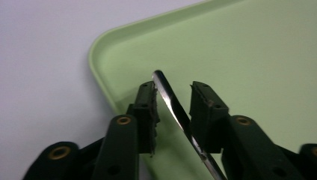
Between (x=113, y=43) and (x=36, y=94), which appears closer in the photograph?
(x=36, y=94)

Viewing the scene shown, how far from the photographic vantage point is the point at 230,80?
0.494 ft

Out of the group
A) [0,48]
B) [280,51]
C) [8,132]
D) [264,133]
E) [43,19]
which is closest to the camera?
[264,133]

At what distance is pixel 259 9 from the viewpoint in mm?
216

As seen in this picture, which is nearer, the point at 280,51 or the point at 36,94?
the point at 36,94

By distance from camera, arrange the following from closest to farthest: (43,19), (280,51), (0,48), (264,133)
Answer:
(264,133), (0,48), (43,19), (280,51)

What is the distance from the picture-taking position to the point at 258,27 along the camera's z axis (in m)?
0.20

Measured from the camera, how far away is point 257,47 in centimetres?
17.9

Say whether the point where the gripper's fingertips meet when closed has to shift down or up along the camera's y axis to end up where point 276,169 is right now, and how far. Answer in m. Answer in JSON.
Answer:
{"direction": "down", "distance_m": 0.016}

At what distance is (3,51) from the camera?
0.14 metres

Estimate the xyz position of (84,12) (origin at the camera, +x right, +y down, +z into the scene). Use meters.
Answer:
(-0.079, -0.082, 0.171)

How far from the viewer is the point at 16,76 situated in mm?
126

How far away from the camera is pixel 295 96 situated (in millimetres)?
154

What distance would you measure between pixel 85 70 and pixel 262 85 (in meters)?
0.16

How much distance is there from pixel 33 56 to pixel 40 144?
3.01 inches

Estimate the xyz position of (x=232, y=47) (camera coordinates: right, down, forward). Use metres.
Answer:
(0.079, -0.045, 0.172)

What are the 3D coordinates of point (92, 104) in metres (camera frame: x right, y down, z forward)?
(-0.050, 0.011, 0.123)

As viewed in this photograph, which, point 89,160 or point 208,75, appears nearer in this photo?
point 89,160

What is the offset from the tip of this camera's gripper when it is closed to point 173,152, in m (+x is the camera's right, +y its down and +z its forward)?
(0.000, 0.036, -0.001)

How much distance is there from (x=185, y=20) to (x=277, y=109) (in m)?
0.13

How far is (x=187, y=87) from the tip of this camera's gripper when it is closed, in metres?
0.03

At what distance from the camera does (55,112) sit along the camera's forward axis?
117 millimetres

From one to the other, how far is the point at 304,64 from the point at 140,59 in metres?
0.18

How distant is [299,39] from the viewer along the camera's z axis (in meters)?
0.20

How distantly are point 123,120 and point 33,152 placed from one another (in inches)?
2.98

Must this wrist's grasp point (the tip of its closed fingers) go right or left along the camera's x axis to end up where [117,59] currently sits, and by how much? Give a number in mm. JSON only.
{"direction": "left", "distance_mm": 45}

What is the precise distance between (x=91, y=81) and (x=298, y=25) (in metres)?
0.27
